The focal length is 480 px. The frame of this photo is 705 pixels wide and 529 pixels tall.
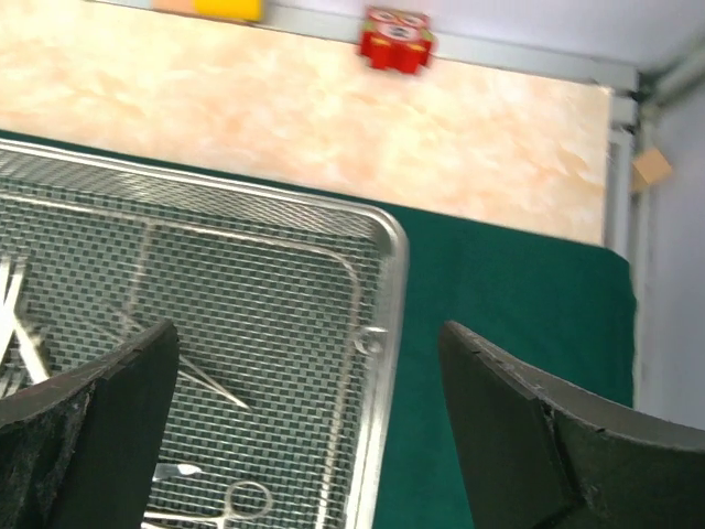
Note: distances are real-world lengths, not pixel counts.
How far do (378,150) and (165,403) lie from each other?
10.45 inches

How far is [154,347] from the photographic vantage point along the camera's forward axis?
4.69 inches

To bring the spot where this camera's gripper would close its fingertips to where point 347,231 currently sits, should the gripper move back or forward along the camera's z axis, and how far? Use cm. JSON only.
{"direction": "forward", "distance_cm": 17.1}

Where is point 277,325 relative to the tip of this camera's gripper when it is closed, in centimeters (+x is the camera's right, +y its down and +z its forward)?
(-3.8, 2.0, 17.4)

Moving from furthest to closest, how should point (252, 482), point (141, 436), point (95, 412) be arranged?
point (252, 482), point (141, 436), point (95, 412)

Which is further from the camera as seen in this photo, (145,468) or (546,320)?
(546,320)

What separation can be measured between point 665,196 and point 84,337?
44.6 centimetres

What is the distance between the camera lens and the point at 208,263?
324 mm

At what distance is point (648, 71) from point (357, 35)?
9.42 inches

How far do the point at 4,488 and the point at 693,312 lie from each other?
1.322ft

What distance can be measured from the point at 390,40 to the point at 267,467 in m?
0.303

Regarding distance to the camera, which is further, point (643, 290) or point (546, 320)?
point (643, 290)

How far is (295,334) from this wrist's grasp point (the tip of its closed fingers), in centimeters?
17.7

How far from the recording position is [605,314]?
13.99 inches

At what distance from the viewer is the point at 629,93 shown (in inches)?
15.76

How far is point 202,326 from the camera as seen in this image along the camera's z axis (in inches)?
12.45

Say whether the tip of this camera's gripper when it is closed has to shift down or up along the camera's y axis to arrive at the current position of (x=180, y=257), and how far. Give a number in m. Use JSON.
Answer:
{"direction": "up", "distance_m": 0.026}

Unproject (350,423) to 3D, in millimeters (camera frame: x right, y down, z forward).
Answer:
(-2, 105, 314)

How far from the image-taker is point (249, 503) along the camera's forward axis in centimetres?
29.8

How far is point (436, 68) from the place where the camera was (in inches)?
14.50

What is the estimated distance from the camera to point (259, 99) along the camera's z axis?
0.350 m

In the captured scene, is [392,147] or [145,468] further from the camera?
[392,147]

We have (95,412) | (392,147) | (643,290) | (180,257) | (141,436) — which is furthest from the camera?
(643,290)

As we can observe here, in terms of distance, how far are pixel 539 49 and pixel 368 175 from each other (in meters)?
0.181

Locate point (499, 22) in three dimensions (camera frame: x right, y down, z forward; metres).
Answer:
(0.112, -0.186, 0.372)

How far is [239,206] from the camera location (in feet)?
0.988

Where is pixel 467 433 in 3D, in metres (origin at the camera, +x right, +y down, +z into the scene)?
(0.028, 0.042, 0.119)
